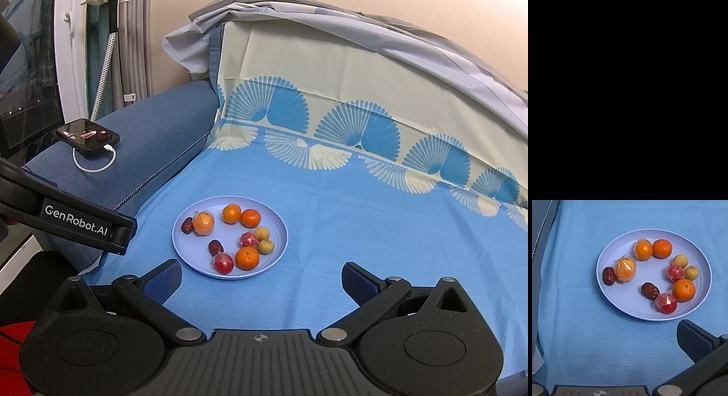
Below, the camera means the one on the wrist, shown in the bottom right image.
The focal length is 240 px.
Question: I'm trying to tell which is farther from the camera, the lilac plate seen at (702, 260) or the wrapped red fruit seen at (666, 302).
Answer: The lilac plate

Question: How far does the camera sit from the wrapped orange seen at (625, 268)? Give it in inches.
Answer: ~15.1 inches

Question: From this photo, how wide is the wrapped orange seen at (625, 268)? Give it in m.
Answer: ~0.036 meters

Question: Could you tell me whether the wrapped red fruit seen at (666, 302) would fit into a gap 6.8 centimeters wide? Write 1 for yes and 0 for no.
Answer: 1

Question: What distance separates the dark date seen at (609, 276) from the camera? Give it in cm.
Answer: ~39.3 centimeters

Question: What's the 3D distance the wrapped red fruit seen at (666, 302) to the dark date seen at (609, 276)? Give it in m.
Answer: ~0.104 meters

